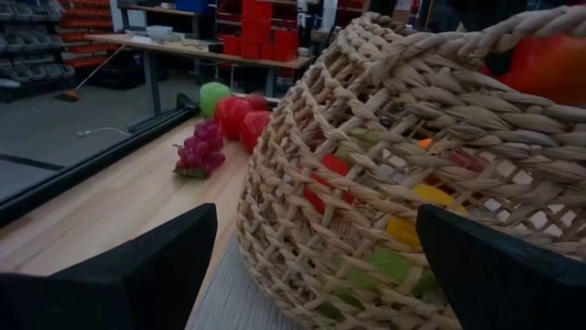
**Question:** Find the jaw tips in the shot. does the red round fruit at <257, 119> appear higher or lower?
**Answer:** higher

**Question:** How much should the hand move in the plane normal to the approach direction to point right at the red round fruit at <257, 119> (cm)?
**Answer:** 7.9 to the left, 4.5 down

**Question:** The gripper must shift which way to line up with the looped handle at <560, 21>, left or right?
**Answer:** right

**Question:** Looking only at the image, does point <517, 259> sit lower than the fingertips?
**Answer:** yes

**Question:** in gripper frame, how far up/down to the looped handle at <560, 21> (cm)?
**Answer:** 6.7 up

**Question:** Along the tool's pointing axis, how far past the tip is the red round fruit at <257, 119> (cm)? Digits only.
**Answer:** 43.2

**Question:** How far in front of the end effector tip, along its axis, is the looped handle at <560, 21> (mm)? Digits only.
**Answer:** 10

